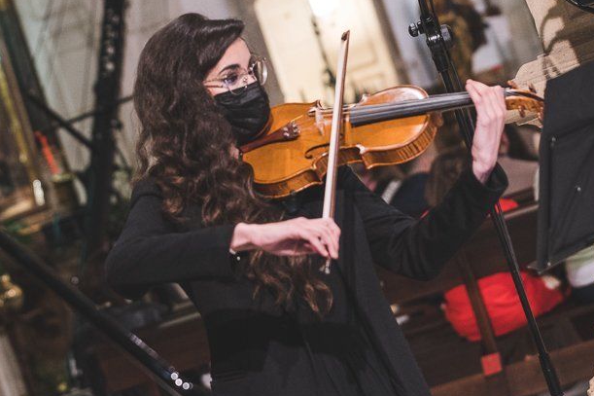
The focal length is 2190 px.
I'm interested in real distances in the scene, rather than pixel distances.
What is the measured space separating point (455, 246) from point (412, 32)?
3.72 feet

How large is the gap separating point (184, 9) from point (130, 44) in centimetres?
76

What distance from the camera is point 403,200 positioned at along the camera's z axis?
12.4 m

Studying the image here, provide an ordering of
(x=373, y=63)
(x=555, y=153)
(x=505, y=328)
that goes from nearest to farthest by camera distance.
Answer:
(x=555, y=153)
(x=505, y=328)
(x=373, y=63)

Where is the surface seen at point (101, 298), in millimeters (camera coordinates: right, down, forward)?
(-1288, 660, 14430)

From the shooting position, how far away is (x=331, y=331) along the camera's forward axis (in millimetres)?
4419

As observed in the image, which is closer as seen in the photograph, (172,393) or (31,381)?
(172,393)

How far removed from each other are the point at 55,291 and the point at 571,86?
1506 millimetres

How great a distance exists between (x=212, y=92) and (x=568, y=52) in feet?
7.56

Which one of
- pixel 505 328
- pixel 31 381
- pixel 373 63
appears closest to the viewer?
pixel 505 328

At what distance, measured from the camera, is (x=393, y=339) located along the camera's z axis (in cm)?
446

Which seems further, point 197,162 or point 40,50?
point 40,50

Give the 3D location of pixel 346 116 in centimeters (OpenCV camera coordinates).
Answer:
(11, -18, 475)

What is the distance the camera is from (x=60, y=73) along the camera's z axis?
23551 millimetres

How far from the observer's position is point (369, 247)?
4702 mm

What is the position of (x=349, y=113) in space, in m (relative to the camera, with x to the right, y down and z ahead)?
(0.11, -0.18, 4.75)

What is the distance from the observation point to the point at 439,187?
1118 centimetres

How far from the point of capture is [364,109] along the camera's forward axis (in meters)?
4.72

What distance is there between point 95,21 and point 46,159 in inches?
65.9

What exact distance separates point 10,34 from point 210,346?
753 inches

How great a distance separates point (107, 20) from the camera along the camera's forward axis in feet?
69.6

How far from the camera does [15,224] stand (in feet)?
70.8

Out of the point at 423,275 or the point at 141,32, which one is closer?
the point at 423,275
